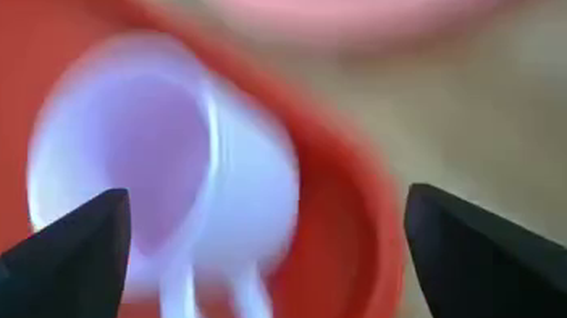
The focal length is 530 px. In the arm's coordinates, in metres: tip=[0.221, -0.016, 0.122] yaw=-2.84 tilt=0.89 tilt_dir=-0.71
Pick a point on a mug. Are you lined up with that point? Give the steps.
Mug: at (152, 189)
Where the gripper would land if it went straight down: (423, 257)
Offset right in the picture ≈ -0.102 m
Offset up in the picture ≈ 0.031 m
Picture right, in the arm's axes = (cos(yaw), sin(yaw)) = (cos(-2.84), sin(-2.84)) = (-0.955, -0.297)
Picture up, in the arm's axes = (-sin(yaw), cos(yaw)) = (0.297, -0.955)
Move = offset right · picture right + offset up · picture up = -0.102 · (-0.955, -0.297) + 0.031 · (0.297, -0.955) = (0.107, 0.001) m
New position = tip + move = (0.221, -0.016) + (0.107, 0.001) = (0.328, -0.015) m
Length of the move = √(0.107² + 0.001²) = 0.107 m
Lined up (within 0.02 m)? 0.107 ≥ 0.02, so no
